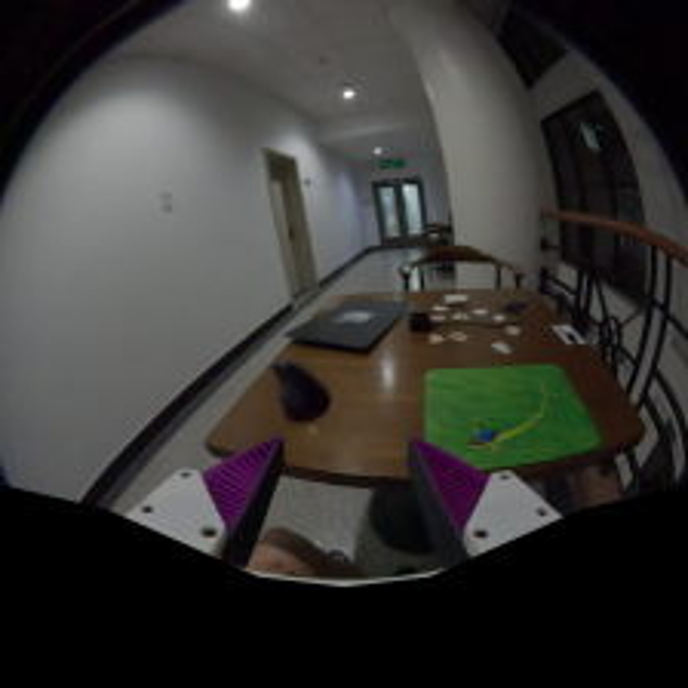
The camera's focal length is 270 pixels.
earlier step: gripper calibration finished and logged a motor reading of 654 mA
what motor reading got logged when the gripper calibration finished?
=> the logged motor reading was 654 mA.
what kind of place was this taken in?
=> it's an indoor hallway with white walls.
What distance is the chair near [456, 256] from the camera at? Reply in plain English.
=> Maybe 134.3cm.
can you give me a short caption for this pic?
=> a gripper with purple ridged fingers reaches toward a brown table with a green mat and a few small items on it.
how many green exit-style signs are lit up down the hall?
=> there's one green sign lit up.
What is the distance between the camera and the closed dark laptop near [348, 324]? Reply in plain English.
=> The camera is 65.2cm from the closed dark laptop near [348, 324].
